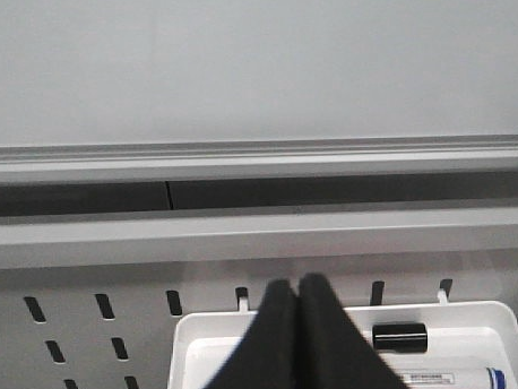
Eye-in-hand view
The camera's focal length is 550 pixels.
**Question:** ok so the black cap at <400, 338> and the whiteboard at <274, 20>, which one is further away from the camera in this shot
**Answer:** the black cap

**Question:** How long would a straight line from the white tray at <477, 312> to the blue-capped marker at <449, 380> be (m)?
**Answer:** about 0.05 m

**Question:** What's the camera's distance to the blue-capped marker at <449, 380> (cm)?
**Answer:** about 31 cm

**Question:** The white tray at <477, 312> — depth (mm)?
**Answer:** about 339 mm

